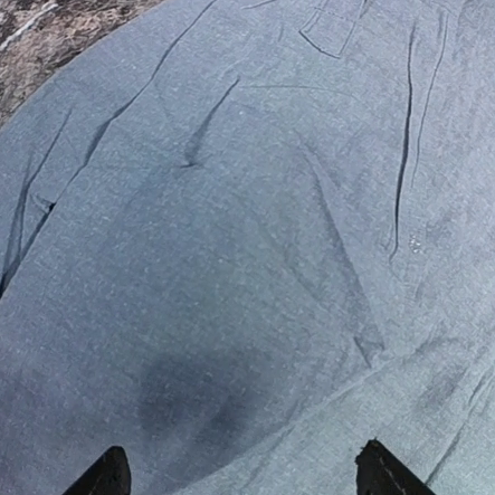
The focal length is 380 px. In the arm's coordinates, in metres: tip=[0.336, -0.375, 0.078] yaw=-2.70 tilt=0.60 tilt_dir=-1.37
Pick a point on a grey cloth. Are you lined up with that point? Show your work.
Grey cloth: at (286, 229)
Spot straight below the gripper: (227, 427)
Gap right in the picture ≈ 0.027 m
Gap up in the picture ≈ 0.076 m
Picture right, in the arm's axes = (cos(yaw), sin(yaw)) = (cos(-2.70), sin(-2.70)) = (-0.904, -0.427)
Picture up, in the arm's axes = (-sin(yaw), cos(yaw)) = (0.427, -0.904)
Move = gap right × picture right + gap up × picture up = 0.027 × (-0.904, -0.427) + 0.076 × (0.427, -0.904) = (0.008, -0.080) m
Target = tip + move = (0.336, -0.375) + (0.008, -0.080) = (0.344, -0.455) m
Distance to move = √(0.008² + (-0.080)²) = 0.080 m
Lined up (within 0.02 m)? 0.080 ≥ 0.02, so no
